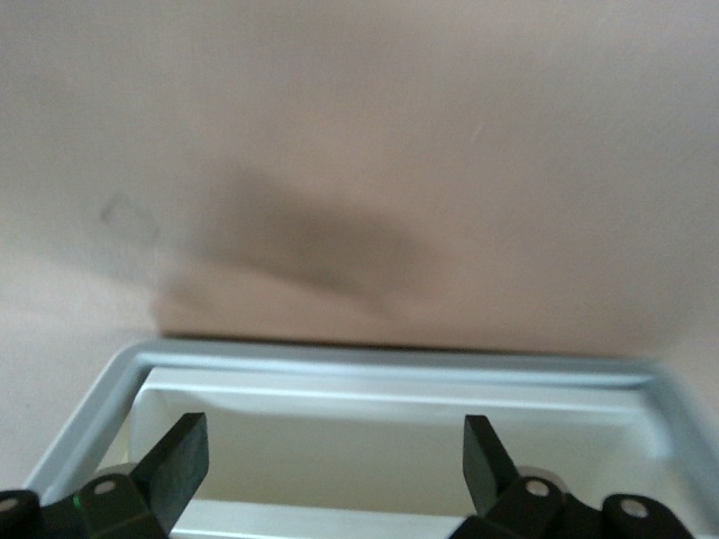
Question: Which one is more distant from the lens: the spot at [283, 353] or the spot at [528, 274]?
[A] the spot at [528, 274]
[B] the spot at [283, 353]
Answer: B

Question: please estimate depth for the spot at [53, 511]
[A] 1068 mm
[B] 492 mm
[C] 227 mm
[D] 105 mm
Answer: D

Question: what is distance of the spot at [656, 55] to the camera
[A] 203 mm
[B] 134 mm
Answer: B

